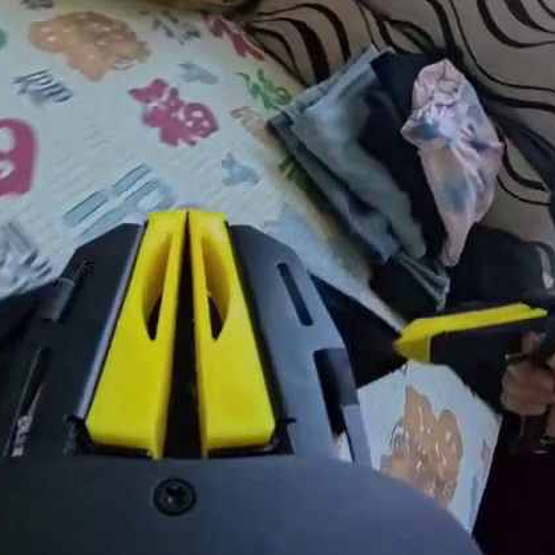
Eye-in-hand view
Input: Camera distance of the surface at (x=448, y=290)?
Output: Estimated at 52.5 cm.
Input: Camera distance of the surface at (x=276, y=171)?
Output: Estimated at 48.3 cm.
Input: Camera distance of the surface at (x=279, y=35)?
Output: Estimated at 60.8 cm.
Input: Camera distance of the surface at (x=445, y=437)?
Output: Estimated at 45.4 cm.
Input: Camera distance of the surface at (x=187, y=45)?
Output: Estimated at 51.0 cm.
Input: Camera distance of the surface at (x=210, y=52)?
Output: Estimated at 53.4 cm.
